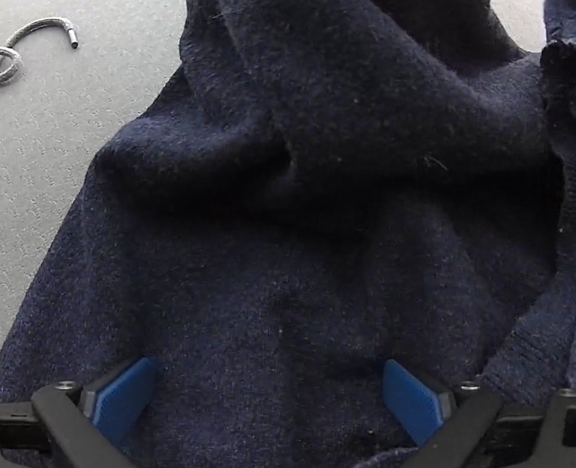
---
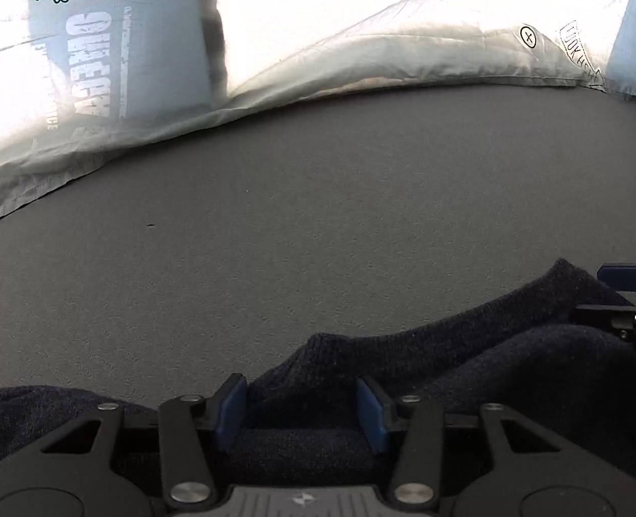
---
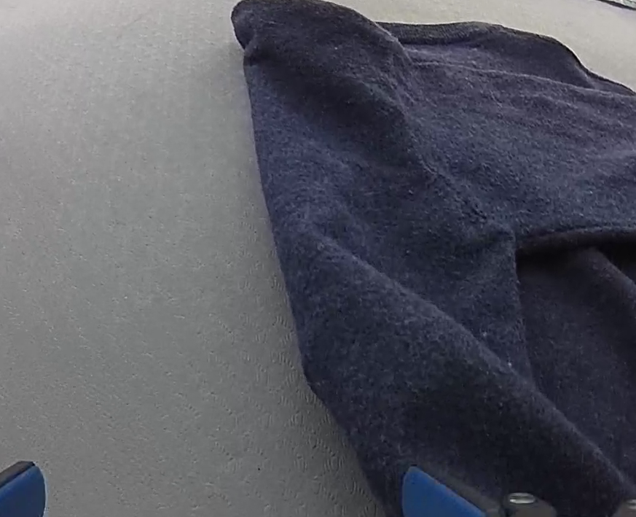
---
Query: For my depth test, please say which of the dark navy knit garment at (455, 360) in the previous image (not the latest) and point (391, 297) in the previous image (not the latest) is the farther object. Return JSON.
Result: {"result": "point (391, 297) in the previous image (not the latest)"}
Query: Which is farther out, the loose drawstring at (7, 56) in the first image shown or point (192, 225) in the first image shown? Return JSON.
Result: {"result": "loose drawstring at (7, 56) in the first image shown"}
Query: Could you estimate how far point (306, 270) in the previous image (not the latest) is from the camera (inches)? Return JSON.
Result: {"result_in": 7.9}
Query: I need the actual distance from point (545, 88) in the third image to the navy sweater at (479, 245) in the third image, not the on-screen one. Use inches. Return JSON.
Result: {"result_in": 8.0}
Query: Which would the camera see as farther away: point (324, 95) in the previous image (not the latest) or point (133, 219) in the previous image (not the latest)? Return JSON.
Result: {"result": "point (324, 95) in the previous image (not the latest)"}
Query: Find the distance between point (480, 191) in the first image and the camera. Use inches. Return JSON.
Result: {"result_in": 6.3}
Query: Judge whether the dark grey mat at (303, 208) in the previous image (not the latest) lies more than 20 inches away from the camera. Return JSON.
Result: {"result": false}
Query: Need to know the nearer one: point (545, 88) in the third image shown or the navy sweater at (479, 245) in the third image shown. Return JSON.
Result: {"result": "navy sweater at (479, 245) in the third image shown"}
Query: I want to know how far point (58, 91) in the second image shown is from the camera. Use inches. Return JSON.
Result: {"result_in": 8.2}
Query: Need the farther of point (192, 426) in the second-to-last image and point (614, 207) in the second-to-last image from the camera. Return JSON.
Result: {"result": "point (614, 207) in the second-to-last image"}
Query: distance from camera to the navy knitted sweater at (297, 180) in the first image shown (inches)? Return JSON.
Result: {"result_in": 5.8}
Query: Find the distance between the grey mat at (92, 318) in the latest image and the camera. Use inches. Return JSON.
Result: {"result_in": 9.4}
